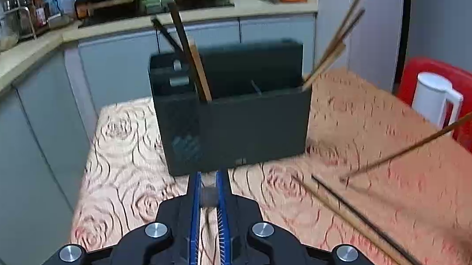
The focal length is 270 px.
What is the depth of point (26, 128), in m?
0.75
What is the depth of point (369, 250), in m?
0.23
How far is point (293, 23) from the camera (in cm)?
118.3
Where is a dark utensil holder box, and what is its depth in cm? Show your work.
Position in the image: (254, 120)
Edges: (157, 116), (311, 95)
Apparent size = sqrt((311 - 157)**2 + (116 - 95)**2) = 155 px
Physical size ~ 20.5 cm
Depth = focal length * physical size / apparent size = 270 * 20.5 / 155 = 35.7 cm
